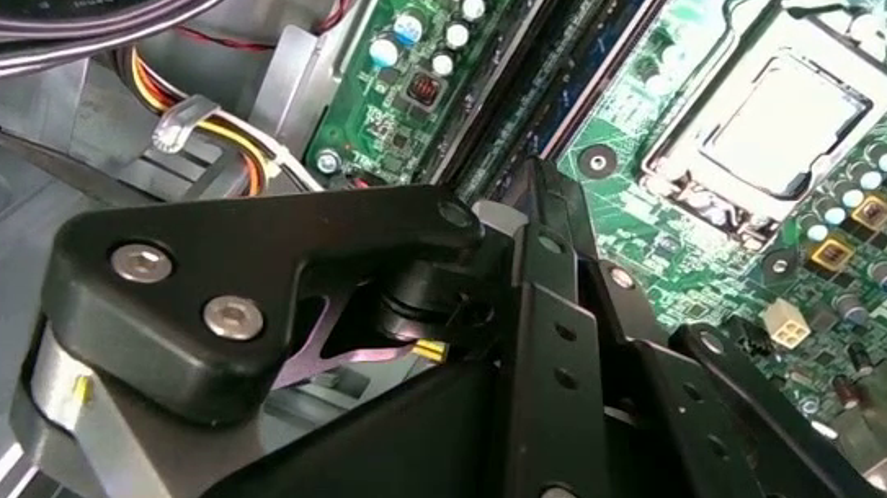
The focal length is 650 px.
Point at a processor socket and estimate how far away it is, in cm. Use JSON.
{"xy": [789, 87], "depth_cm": 18.3}
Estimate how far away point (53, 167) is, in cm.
13.9
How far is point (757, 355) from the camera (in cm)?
23.1
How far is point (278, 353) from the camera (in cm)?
7.1
